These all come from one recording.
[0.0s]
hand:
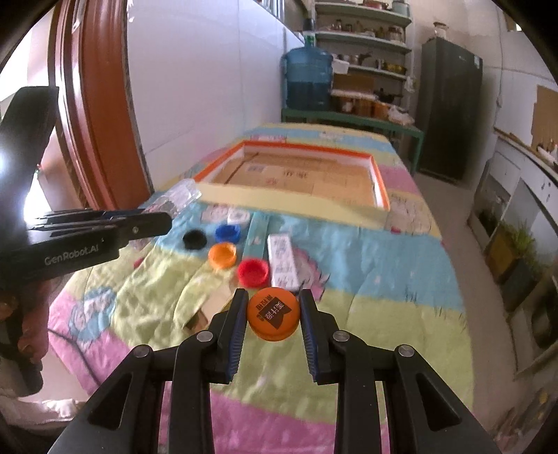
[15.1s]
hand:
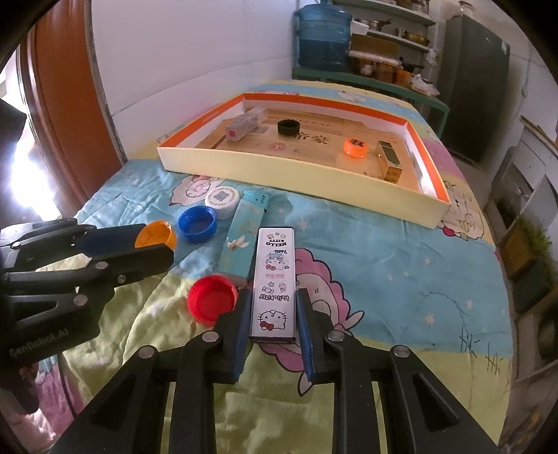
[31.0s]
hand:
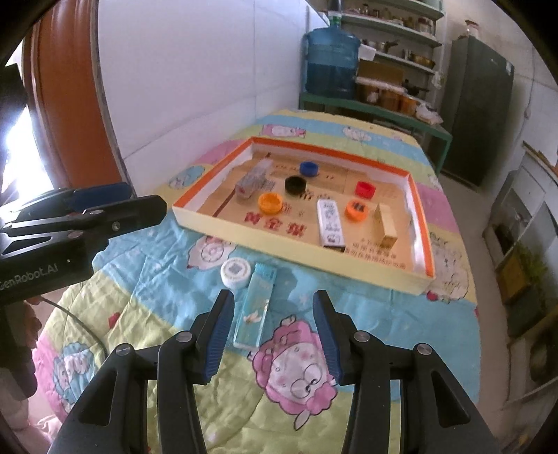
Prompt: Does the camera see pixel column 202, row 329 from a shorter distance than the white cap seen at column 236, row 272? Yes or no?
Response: yes

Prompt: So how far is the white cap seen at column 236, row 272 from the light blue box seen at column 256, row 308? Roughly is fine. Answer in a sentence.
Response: I get 4 centimeters.

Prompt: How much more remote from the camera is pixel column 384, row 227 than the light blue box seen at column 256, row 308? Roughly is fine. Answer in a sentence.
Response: It's 5 centimeters deeper.

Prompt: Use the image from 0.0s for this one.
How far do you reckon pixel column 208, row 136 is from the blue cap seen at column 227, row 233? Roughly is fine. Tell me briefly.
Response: Looks like 37 centimeters.

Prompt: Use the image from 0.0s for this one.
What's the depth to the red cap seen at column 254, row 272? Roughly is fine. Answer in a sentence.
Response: It's about 22 centimeters away.

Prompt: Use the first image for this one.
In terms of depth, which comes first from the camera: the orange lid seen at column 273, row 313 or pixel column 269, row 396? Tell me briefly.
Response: Closer: the orange lid seen at column 273, row 313

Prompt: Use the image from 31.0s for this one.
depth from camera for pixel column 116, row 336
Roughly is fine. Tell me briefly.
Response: 15 centimeters, roughly.

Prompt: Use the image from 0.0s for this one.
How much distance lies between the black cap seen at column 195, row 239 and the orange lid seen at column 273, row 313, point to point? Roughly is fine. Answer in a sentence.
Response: They're about 17 centimeters apart.

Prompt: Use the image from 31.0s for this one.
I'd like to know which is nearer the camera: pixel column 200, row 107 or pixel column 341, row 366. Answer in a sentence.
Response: Pretty sure it's pixel column 341, row 366.

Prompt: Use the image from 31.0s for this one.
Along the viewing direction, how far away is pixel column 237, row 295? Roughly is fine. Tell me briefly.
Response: Around 20 centimeters.

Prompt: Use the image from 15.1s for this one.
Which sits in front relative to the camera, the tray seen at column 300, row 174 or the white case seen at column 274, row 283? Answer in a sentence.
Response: It looks like the white case is nearer.

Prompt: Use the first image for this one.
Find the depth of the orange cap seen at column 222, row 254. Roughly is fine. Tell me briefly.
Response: Somewhere near 23 centimeters.

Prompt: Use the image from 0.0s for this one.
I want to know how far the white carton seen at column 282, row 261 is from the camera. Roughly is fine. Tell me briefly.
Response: Looks like 22 centimeters.

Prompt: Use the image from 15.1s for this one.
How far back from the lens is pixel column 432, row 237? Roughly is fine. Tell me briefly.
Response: Depth: 16 centimeters.

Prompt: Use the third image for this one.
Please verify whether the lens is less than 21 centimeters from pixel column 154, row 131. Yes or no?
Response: no

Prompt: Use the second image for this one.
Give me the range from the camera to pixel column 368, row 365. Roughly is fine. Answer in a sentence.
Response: It's about 6 centimeters away.

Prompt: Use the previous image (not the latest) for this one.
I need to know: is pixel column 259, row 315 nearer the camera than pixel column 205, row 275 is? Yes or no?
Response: yes

